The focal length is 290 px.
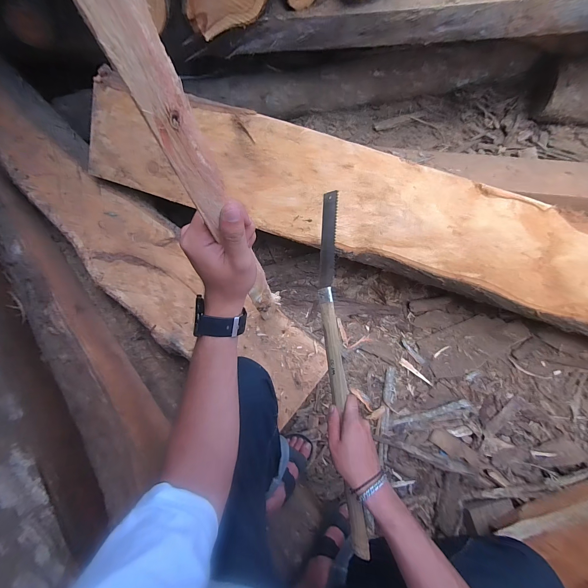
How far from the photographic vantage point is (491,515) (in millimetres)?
765

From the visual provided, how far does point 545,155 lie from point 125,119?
1.509 meters

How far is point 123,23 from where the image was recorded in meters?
0.097

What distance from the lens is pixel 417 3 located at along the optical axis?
2.623ft

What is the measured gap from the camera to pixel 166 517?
11.11 inches

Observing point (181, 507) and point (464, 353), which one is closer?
point (181, 507)

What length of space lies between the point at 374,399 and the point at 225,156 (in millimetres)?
835

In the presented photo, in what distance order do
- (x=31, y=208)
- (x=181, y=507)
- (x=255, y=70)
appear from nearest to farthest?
1. (x=181, y=507)
2. (x=31, y=208)
3. (x=255, y=70)

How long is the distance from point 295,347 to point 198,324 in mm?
477

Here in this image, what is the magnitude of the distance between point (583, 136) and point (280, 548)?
1821 millimetres

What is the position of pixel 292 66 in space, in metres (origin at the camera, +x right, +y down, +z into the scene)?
(-0.006, -0.880, 1.110)

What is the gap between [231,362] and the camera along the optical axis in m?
0.330

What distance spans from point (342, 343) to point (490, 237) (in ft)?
1.665

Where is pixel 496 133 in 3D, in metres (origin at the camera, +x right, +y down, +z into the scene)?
(0.829, -0.656, 1.171)

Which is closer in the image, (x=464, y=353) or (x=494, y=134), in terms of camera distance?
(x=464, y=353)

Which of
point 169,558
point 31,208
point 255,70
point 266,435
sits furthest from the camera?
point 255,70

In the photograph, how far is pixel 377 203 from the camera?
0.736 metres

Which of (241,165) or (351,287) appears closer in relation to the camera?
(241,165)

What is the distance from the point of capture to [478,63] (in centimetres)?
113.8

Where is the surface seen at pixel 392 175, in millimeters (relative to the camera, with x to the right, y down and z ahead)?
(246, -296, 713)

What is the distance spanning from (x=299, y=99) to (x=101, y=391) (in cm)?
122.7

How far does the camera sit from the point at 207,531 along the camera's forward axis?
0.297 metres

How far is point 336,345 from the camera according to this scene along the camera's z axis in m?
0.479
